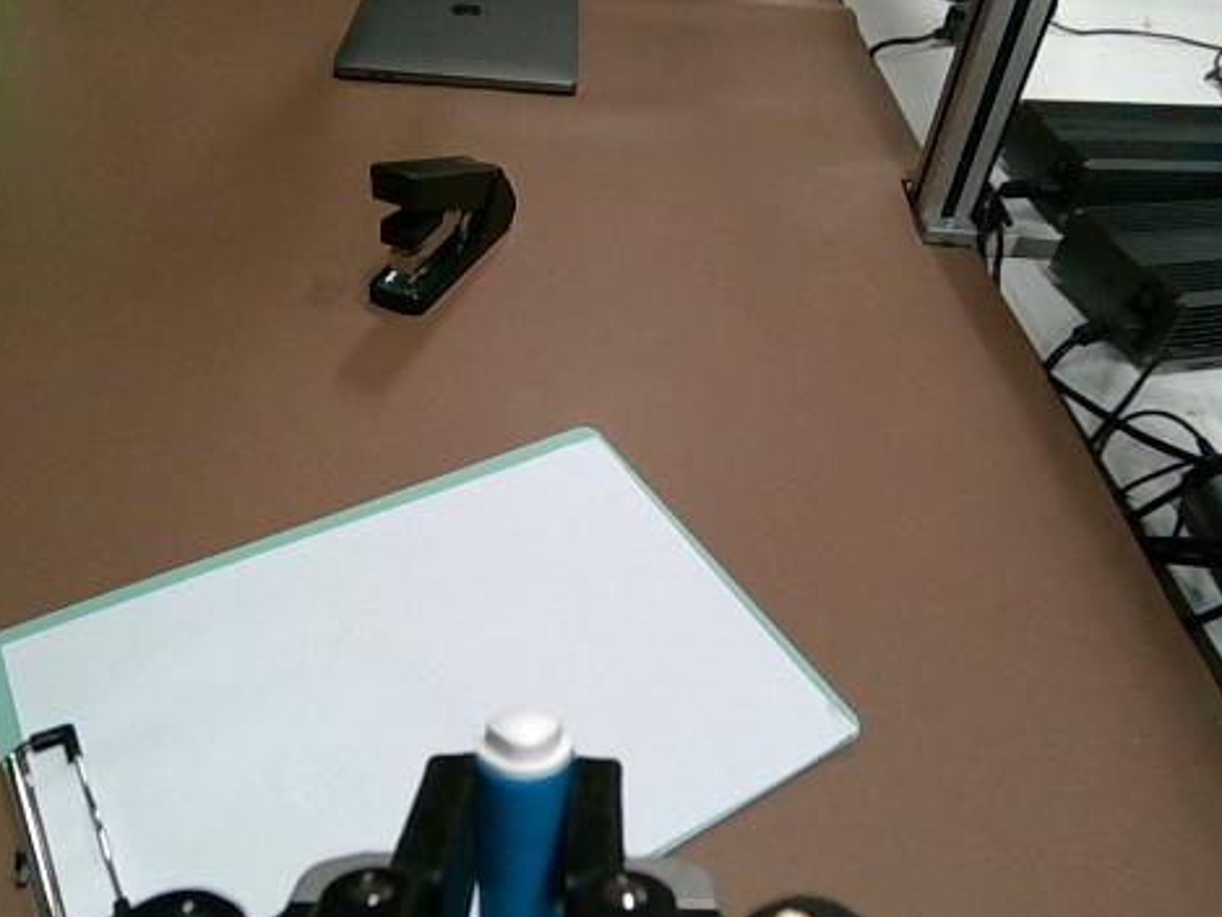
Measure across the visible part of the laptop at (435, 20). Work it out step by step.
True size ~ 20.9 cm
Edges: (356, 15), (577, 31)
Apparent size = sqrt((577 - 356)**2 + (31 - 15)**2) = 222 px
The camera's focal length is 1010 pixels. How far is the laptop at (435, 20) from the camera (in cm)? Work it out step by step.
Distance from the camera = focal length * true size / apparent size = 1010 * 20.9 / 222 = 95.1 cm
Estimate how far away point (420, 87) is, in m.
0.868
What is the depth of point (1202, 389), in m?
0.650
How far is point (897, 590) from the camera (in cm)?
49.2
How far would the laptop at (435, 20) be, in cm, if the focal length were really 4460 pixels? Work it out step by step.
Distance from the camera = focal length * true size / apparent size = 4460 * 20.9 / 222 = 419.9 cm
